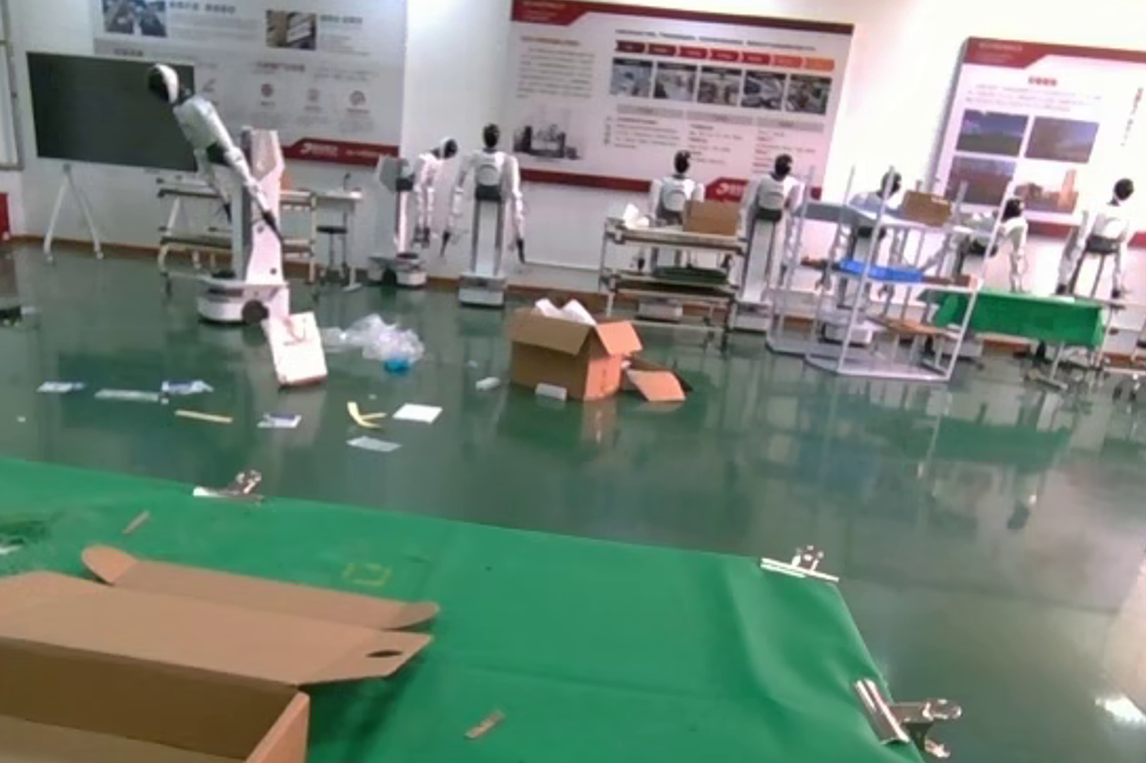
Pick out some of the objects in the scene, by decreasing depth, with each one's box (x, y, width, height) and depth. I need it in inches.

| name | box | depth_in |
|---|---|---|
| white humanoid robot | [369, 137, 88, 152] | 285.7 |
| white humanoid robot | [442, 124, 83, 184] | 277.5 |
| black display board | [27, 53, 169, 118] | 275.1 |
| white humanoid robot | [649, 150, 57, 78] | 274.6 |
| white humanoid robot | [733, 154, 72, 173] | 271.0 |
| white humanoid robot | [1058, 179, 77, 120] | 254.0 |
| white metal rack | [767, 173, 217, 209] | 249.8 |
| green covered table | [933, 291, 173, 59] | 247.3 |
| white humanoid robot | [147, 65, 180, 321] | 208.2 |
| clear plastic bag | [320, 314, 106, 51] | 201.9 |
| open cardboard box | [510, 308, 133, 92] | 173.1 |

